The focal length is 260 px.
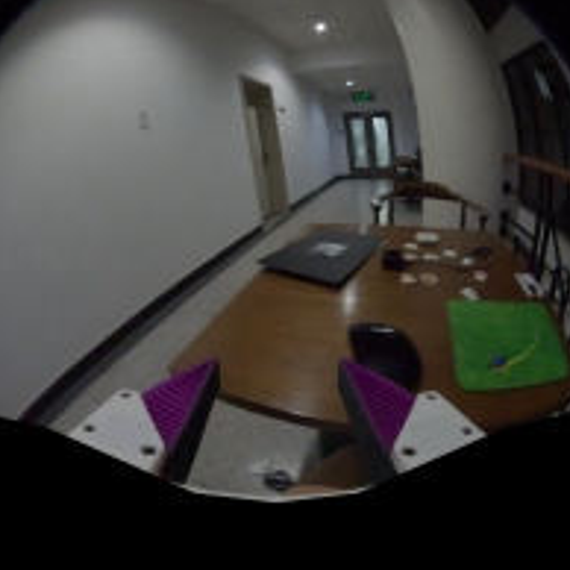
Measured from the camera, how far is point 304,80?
150.01 inches

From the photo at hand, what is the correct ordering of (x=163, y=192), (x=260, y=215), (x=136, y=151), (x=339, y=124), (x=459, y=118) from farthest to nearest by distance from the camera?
(x=339, y=124) > (x=260, y=215) > (x=163, y=192) > (x=136, y=151) > (x=459, y=118)

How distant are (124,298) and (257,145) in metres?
2.690

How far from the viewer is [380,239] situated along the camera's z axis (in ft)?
2.270

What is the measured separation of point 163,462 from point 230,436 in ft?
3.557

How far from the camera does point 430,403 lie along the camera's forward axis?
90mm

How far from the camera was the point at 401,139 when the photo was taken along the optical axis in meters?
5.017

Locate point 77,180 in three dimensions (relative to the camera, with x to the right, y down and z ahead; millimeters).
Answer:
(-1194, -581, 1014)

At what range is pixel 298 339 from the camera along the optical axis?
15.31 inches

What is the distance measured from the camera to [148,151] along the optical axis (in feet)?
4.757

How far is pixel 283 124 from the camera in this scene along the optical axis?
332.8cm

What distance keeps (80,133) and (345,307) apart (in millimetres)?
1658

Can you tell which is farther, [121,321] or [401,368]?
[121,321]

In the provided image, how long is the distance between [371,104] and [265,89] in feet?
11.975

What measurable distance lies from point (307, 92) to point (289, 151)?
177.4 centimetres

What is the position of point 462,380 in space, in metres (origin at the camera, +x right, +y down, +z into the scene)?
(0.232, 0.128, 0.256)

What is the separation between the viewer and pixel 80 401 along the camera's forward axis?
1.016 meters

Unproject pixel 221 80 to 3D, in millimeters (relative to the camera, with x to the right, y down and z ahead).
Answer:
(-625, -2049, 1920)

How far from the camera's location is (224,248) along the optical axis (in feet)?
8.174

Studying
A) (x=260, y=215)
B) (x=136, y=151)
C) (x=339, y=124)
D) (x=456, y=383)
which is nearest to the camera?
(x=456, y=383)

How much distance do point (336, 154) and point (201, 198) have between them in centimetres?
505.1

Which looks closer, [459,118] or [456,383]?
[456,383]
